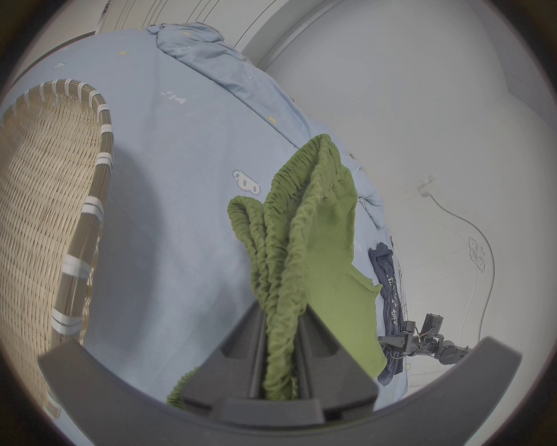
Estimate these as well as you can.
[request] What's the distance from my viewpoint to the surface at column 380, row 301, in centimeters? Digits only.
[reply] 44.2
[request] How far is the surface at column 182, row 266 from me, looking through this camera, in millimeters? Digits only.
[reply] 128
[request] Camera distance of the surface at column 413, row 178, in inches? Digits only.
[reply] 40.4
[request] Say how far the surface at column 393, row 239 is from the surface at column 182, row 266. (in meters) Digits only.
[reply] 1.289
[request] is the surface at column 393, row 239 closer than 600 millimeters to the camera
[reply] No
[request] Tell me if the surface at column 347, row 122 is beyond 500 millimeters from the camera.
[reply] Yes
